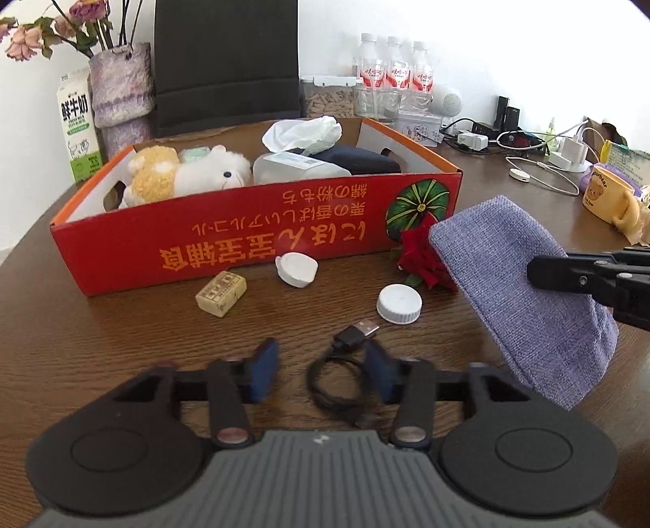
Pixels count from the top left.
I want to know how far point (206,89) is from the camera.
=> 429 millimetres.
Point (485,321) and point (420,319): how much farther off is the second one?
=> 38 millimetres.
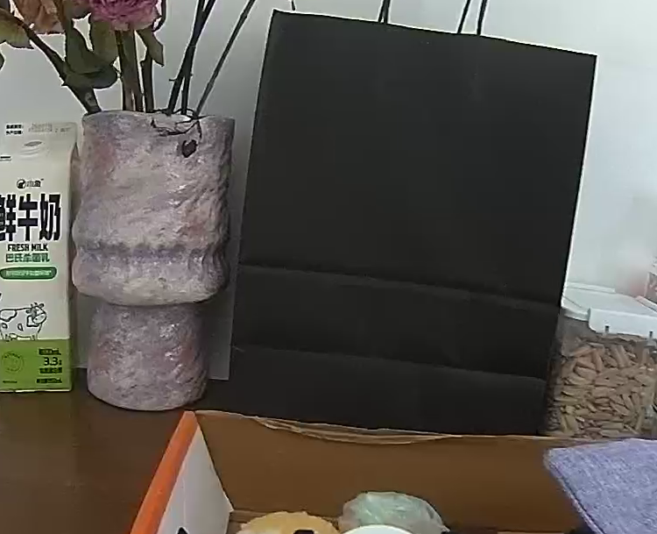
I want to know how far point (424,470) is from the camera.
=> 373 millimetres.
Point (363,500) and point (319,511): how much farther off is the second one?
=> 72 millimetres.
